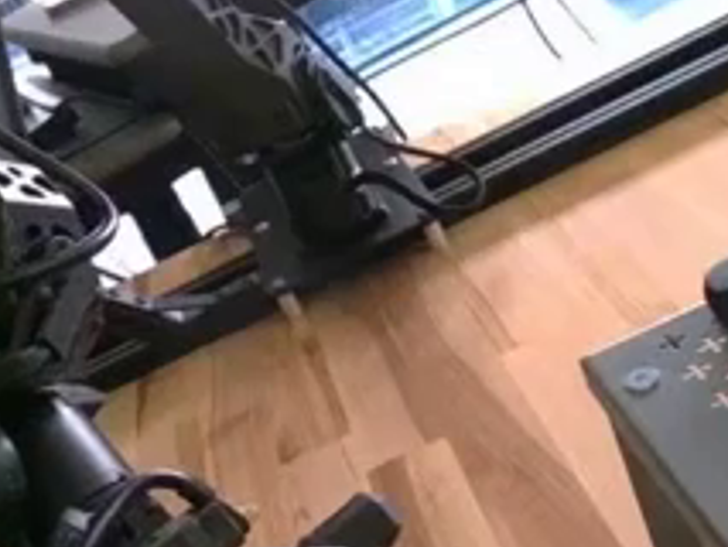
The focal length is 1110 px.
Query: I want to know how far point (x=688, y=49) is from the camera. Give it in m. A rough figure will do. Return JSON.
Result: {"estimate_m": 0.82}
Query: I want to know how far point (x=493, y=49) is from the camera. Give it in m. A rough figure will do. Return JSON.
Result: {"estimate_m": 3.46}
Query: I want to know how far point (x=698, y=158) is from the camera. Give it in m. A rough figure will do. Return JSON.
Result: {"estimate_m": 0.71}
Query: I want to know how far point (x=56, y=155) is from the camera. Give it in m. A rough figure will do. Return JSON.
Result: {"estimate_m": 1.08}
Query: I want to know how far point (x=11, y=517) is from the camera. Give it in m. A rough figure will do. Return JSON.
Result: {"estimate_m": 0.40}
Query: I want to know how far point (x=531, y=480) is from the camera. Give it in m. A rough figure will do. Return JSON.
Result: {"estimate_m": 0.51}
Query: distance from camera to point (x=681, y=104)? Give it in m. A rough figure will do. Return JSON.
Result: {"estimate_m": 0.77}
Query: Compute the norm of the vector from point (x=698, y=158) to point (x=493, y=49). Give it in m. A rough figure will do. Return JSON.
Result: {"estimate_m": 2.82}
